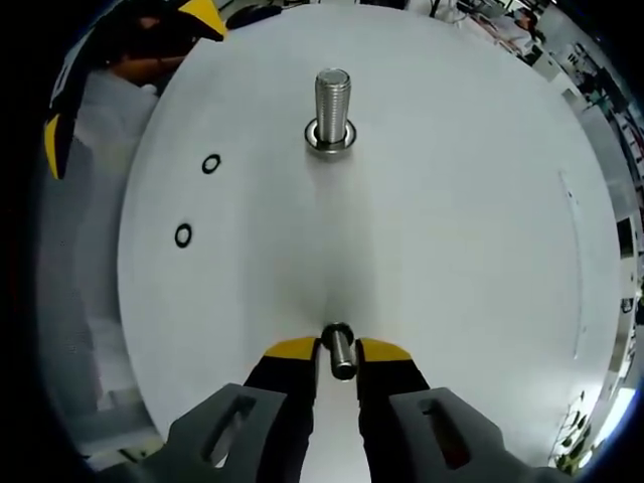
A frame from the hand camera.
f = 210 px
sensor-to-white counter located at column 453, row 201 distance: 14.4 cm
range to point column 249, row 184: 14.4 cm
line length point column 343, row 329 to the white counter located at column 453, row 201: 12.4 cm
